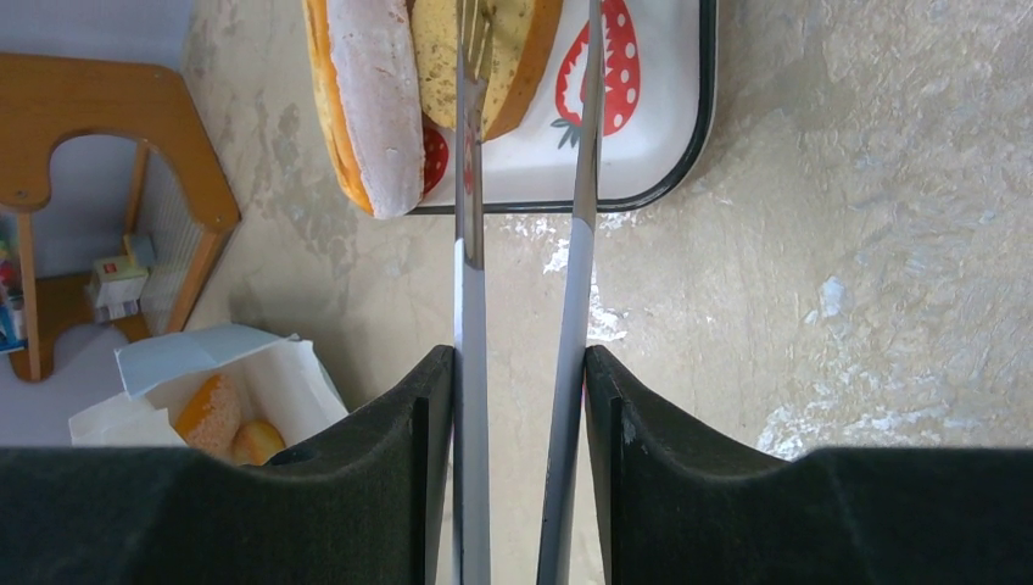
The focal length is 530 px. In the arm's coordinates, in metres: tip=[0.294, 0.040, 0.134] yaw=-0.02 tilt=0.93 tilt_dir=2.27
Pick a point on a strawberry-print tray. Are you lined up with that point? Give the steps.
Strawberry-print tray: at (662, 31)
Going straight down, the gripper lands at: (701, 285)
Offset right in the picture ≈ -0.021 m
Offset up in the picture ≈ 0.108 m
Picture right, in the arm's axes = (cos(yaw), sin(yaw)) = (cos(-0.02), sin(-0.02)) = (1.000, -0.020)
Picture up, in the arm's axes = (-sin(yaw), cos(yaw)) = (0.020, 1.000)
Move = offset right × picture right + offset up × picture up = -0.021 × (1.000, -0.020) + 0.108 × (0.020, 1.000) = (-0.019, 0.108) m
Target = tip + move = (0.294, 0.040) + (-0.019, 0.108) = (0.275, 0.148) m
Distance to move = √((-0.019)² + 0.108²) = 0.110 m
Lined up (within 0.02 m)? 0.110 ≥ 0.02, so no
